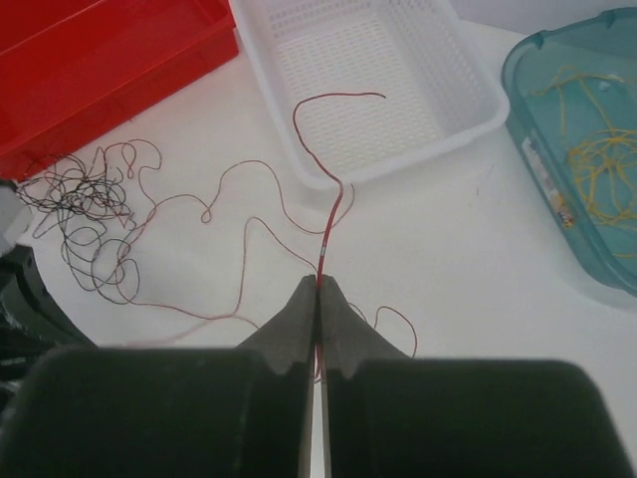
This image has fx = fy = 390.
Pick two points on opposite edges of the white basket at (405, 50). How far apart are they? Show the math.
True span ~ 26.8 cm
Edges: (267, 103), (461, 30)
Span in pixels = sqrt((461 - 267)**2 + (103 - 30)**2) = 207 px
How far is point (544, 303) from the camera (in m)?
0.477
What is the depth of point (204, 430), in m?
0.030
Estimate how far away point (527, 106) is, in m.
0.476
